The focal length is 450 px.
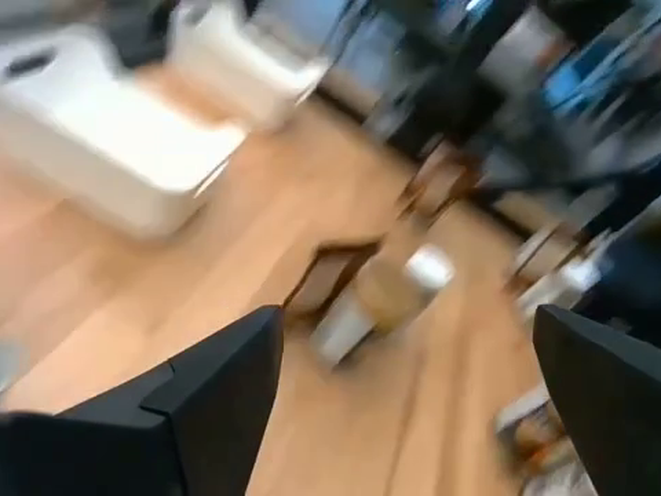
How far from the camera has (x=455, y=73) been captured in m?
0.689

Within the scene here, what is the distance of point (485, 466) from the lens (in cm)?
43.4

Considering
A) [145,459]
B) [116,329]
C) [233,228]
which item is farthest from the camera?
[233,228]

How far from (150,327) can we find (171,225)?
100mm

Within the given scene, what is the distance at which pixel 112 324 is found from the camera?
36.3 cm

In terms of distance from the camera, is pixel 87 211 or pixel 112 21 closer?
pixel 87 211

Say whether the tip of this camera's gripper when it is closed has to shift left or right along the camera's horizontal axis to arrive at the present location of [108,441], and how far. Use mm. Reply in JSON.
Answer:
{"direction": "left", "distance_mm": 42}

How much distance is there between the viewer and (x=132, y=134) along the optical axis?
494mm

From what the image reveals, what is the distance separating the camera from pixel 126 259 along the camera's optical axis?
40.8 cm

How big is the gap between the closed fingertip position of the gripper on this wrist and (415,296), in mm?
286

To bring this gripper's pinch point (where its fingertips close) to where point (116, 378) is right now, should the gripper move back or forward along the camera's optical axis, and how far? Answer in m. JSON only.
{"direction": "forward", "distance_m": 0.229}

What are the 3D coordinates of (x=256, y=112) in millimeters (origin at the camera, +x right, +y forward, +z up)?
(-100, 626, 187)

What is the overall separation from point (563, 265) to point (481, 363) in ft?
0.636

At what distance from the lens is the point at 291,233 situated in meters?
0.532

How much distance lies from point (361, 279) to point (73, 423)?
33.1 cm

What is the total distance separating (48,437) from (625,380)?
0.079 meters

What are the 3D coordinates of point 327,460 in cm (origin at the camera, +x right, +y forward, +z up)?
(-0.2, 36.7, -17.6)

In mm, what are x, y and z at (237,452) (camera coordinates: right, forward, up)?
(-17, 82, -37)

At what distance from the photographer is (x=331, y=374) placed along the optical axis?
0.426 metres

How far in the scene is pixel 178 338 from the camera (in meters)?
0.381

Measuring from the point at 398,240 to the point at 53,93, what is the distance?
43.4 centimetres

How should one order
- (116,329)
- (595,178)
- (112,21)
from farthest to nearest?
(595,178), (112,21), (116,329)

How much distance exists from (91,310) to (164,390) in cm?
34.0

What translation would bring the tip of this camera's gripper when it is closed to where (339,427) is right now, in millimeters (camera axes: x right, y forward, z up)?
(-10, 284, -139)

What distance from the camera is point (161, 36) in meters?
0.669

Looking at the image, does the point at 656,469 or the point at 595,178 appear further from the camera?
the point at 595,178

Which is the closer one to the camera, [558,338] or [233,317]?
[558,338]
